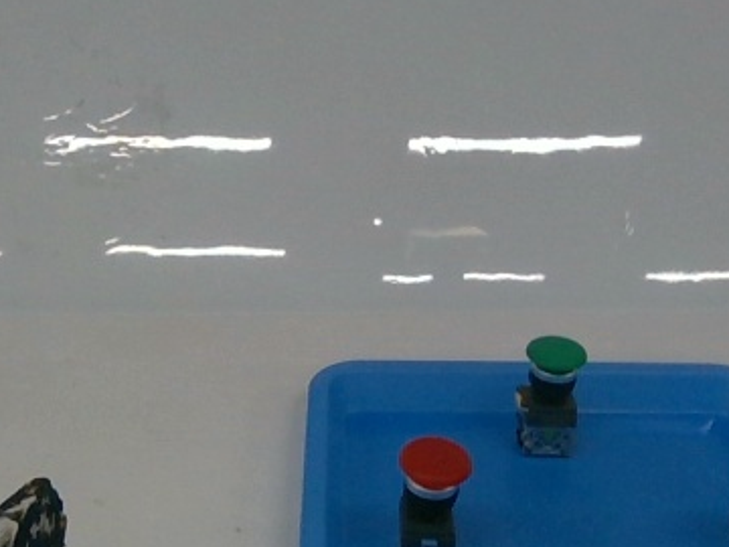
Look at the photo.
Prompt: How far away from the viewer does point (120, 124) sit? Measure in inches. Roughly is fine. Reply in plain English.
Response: Point (120, 124) appears at a camera distance of 28 inches.

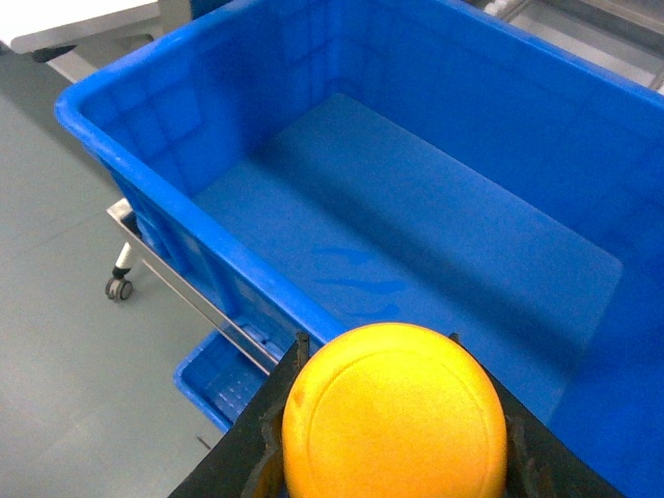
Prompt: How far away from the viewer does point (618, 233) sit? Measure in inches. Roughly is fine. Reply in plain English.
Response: Point (618, 233) appears at a camera distance of 17 inches.

